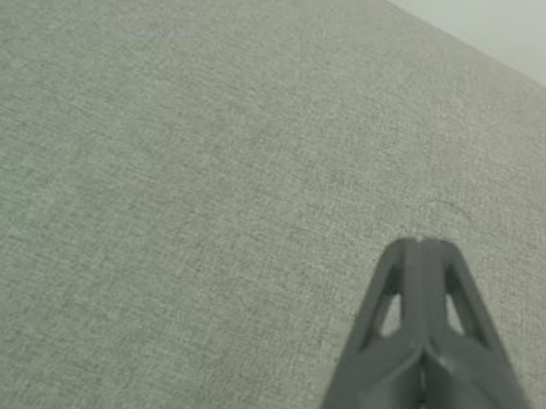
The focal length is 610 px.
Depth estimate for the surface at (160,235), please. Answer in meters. I'd estimate 0.209 m.
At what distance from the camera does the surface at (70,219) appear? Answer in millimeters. I'd say 204 mm.
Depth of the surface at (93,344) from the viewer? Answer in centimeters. Somewhere near 18.0 cm.
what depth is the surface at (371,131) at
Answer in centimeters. Estimated at 28.5 cm.
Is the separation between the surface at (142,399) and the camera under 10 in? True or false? true
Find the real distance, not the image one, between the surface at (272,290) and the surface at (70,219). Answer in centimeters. About 6.7 cm apart.
